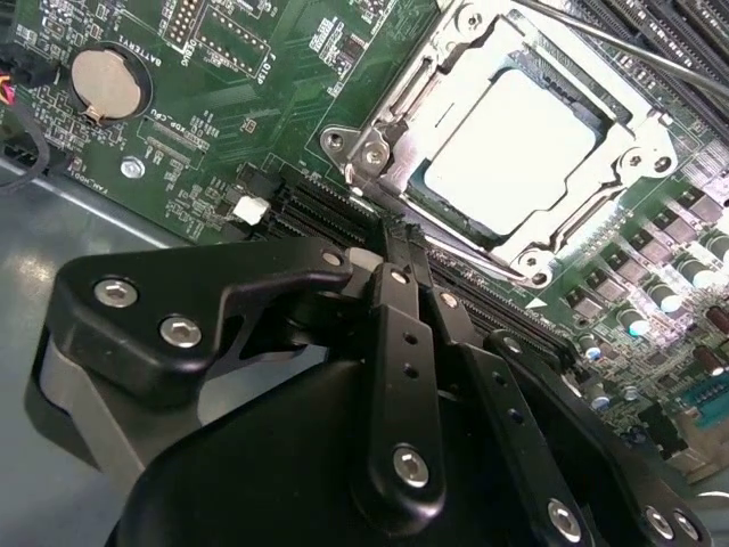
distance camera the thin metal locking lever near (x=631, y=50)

~0.13 m

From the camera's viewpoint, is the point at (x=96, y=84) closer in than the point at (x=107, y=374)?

no

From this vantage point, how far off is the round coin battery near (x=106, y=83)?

~0.13 m

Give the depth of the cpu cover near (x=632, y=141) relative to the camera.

~0.14 m

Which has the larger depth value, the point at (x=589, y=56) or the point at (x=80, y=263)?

the point at (x=589, y=56)

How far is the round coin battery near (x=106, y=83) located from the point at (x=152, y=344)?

~0.10 m

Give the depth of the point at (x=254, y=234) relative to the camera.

~0.15 m

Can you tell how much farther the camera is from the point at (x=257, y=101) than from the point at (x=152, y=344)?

~0.07 m

